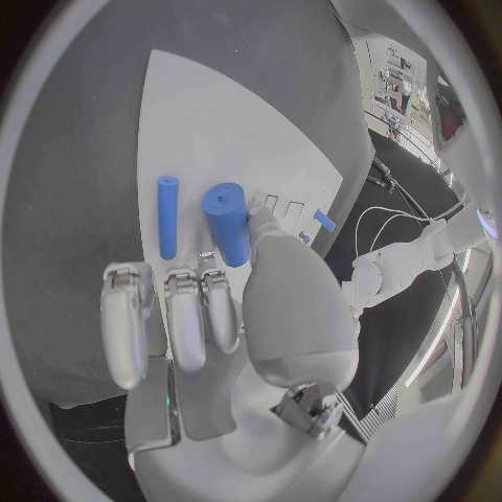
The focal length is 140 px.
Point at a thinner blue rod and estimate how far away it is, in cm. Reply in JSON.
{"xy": [166, 214], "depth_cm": 8.2}
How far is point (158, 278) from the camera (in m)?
0.12
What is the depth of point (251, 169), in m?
0.12
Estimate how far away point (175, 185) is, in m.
0.08
